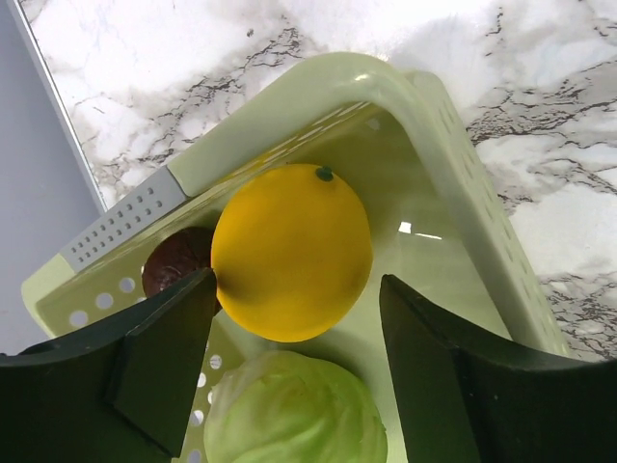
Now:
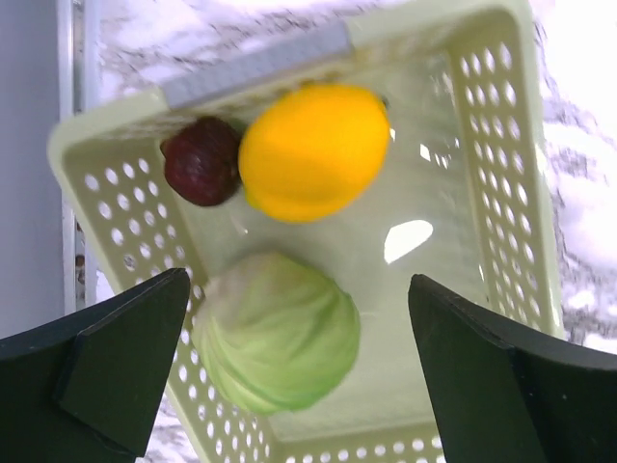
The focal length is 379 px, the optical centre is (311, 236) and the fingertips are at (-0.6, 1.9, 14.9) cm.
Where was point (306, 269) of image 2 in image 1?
[311, 381]
